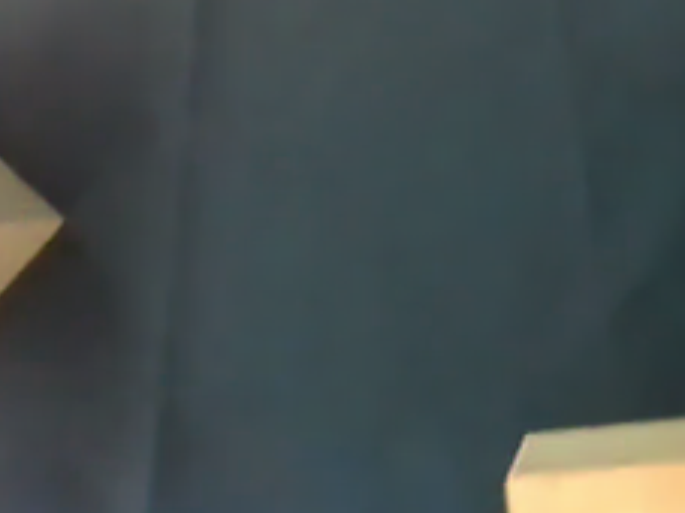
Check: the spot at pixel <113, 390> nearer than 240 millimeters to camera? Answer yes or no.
no
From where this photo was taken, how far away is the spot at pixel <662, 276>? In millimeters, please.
Roughly 370 millimeters.
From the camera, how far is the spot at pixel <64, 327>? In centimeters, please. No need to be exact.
Around 40 centimeters.
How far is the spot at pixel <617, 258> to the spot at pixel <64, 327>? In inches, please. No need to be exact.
~6 inches
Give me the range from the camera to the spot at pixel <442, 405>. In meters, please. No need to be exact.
Maybe 0.38 meters.
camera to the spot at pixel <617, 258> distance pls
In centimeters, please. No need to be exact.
It's 37 centimeters away.
